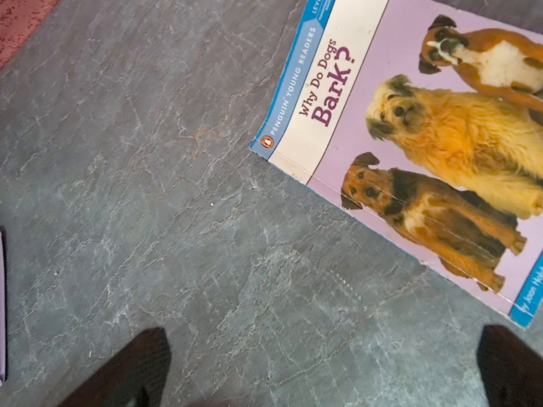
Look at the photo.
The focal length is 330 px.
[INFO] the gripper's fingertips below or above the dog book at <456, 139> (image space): Below.
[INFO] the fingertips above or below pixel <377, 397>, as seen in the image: Above.
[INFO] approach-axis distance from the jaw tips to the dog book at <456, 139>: 5.6 inches.
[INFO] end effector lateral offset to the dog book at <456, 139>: Right by 3.6 inches.
